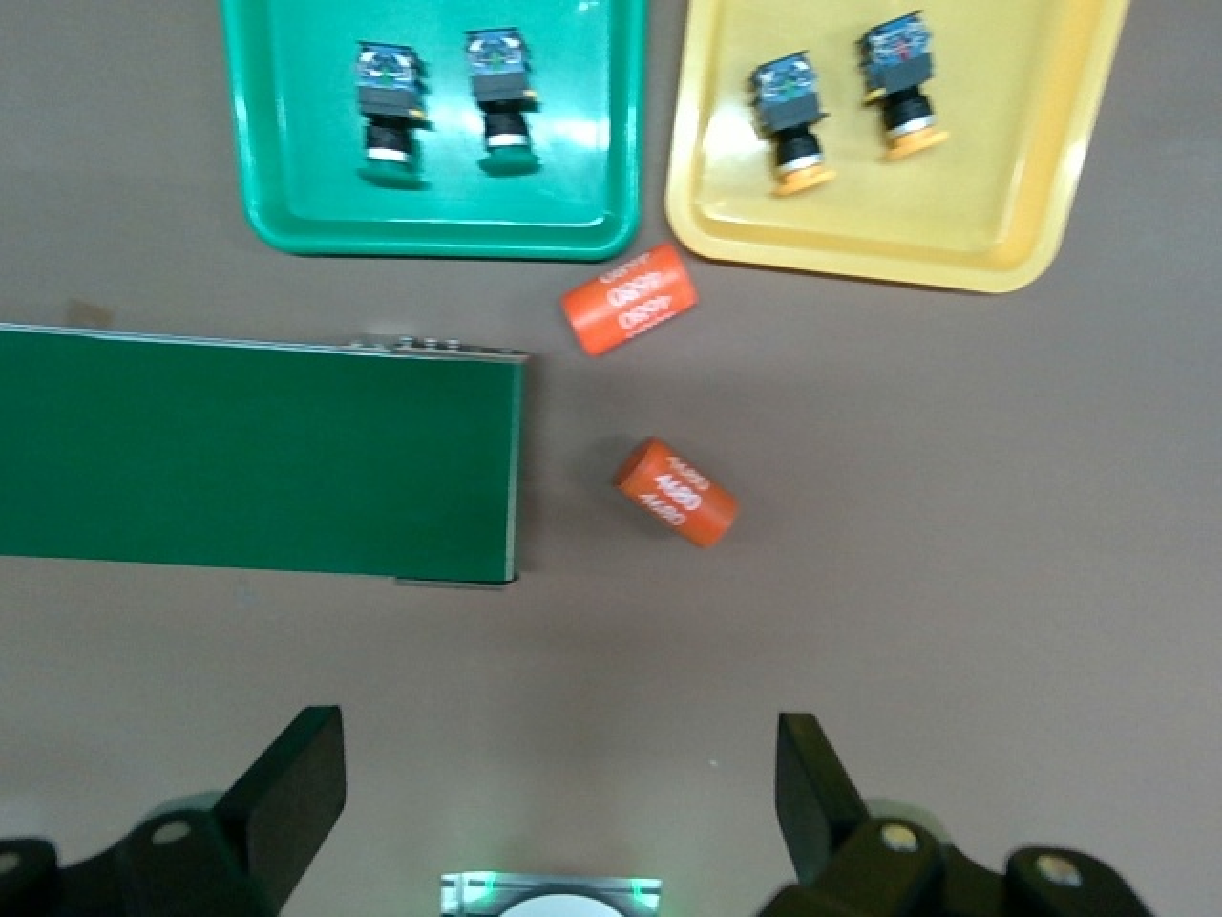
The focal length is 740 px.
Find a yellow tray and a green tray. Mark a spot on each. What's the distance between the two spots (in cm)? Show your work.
Yellow tray: at (898, 220), depth ≈ 50.4 cm
Green tray: at (440, 209), depth ≈ 49.3 cm
Gap across the image ≈ 31.1 cm
Depth gap = 50.4 - 49.3 = 1.1 cm
Straight-line distance = sqrt(gap across the image^2 + depth gap^2) = sqrt(31.1^2 + 1.1^2) = 31.1 cm
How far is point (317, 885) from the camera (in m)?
0.658
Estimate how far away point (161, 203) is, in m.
0.487
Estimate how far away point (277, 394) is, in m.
0.456
